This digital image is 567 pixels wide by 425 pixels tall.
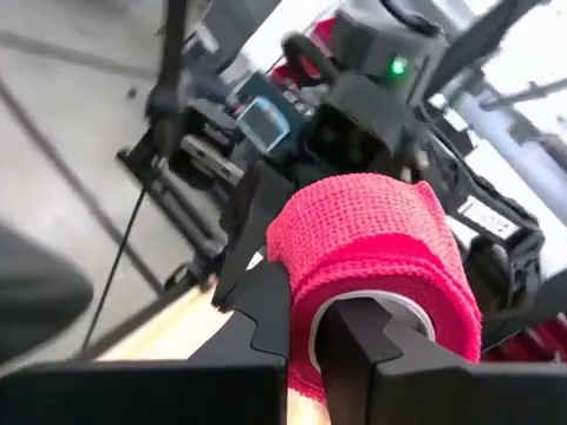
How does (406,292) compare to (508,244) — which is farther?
(508,244)

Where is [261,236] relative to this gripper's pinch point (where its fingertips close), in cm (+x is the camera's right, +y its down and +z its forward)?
(-1.7, -0.6, 8.9)

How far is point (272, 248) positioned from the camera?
108 millimetres

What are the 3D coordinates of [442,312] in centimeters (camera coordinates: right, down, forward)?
(3.4, 2.2, 8.4)

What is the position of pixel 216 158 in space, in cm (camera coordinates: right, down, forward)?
(-4.3, -3.4, 24.1)

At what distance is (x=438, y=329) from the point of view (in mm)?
86

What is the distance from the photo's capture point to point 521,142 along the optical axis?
3.932 m

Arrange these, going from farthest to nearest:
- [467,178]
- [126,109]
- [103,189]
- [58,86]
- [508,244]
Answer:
[126,109] → [58,86] → [103,189] → [508,244] → [467,178]

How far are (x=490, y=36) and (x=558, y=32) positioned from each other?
11.128 feet

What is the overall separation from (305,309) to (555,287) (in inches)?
183.37

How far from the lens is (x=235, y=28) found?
9.663ft

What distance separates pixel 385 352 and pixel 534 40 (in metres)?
4.151

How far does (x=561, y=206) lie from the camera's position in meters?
3.900

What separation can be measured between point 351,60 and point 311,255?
0.630ft

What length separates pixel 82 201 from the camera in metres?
1.775

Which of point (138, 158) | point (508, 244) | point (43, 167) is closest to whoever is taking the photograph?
point (508, 244)

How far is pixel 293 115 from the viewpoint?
93.47 inches

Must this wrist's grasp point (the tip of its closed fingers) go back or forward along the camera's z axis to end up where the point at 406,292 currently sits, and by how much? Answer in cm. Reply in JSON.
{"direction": "back", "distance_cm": 2.7}

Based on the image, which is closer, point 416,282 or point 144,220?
point 416,282

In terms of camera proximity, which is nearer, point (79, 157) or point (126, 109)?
point (79, 157)

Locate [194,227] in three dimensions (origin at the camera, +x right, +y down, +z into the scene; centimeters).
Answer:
(-16.6, 2.7, 69.9)

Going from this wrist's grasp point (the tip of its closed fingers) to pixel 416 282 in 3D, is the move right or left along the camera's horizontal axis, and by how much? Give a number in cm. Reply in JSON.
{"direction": "right", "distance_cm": 2.3}

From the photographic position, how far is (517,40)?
351.0 cm

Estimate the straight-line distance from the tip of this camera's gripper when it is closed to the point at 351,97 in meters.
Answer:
0.125

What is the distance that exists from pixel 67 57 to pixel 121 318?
2012 millimetres

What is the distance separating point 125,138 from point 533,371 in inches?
104.17

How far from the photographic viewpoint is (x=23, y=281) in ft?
1.923
